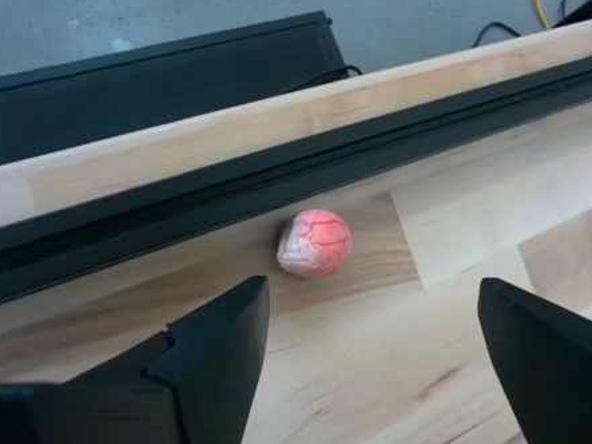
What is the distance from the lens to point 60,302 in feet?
0.509

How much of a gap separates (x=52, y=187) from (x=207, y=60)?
42.5cm

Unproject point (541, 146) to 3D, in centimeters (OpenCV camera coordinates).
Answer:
(12.1, -3.7, 20.2)

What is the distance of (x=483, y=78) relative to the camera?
0.198 meters

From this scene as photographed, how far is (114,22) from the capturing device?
894 millimetres

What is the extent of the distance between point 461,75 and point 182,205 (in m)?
0.140

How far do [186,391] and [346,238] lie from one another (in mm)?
103

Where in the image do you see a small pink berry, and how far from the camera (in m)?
[314,242], 0.152 m

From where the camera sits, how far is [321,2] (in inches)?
40.03

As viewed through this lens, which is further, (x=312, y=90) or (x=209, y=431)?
(x=312, y=90)

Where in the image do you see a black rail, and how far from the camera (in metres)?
[305, 162], 0.158 metres

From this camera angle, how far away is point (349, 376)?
17.3cm

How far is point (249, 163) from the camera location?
14.9 centimetres

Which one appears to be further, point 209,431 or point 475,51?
point 475,51

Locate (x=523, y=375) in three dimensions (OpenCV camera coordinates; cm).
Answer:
(4.5, 3.0, 8.2)

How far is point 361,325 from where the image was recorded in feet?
0.578

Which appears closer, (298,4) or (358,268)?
(358,268)

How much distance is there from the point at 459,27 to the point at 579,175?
3.513 ft

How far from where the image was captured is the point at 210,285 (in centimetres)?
16.5
